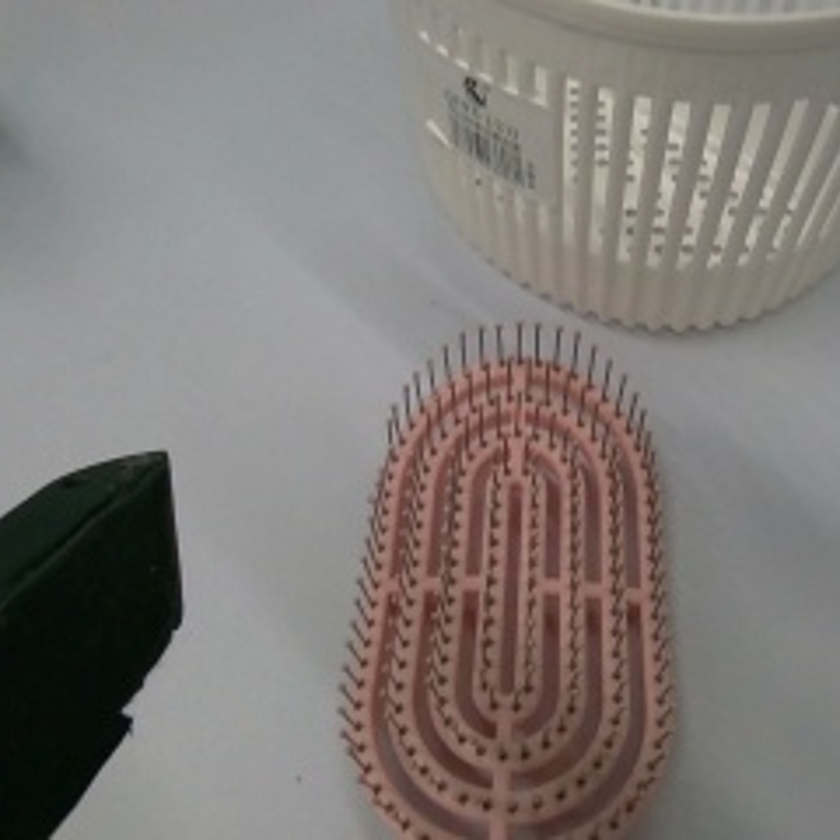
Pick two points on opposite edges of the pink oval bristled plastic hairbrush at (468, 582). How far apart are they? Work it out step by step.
Actual size ≈ 7.3 cm
Edge pixels: (362, 582), (663, 582)
Size in the image = 663 - 362 = 301 px
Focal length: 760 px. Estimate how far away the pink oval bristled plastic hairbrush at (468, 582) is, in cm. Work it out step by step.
Depth = focal length × actual size / size in the image = 760 × 7.3 / 301 = 18.4 cm
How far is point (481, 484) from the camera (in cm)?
19.5
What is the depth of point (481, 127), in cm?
19.1
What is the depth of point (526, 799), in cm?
14.9
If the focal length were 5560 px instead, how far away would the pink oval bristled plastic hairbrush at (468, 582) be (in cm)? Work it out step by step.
Depth = focal length × actual size / size in the image = 5560 × 7.3 / 301 = 134.8 cm
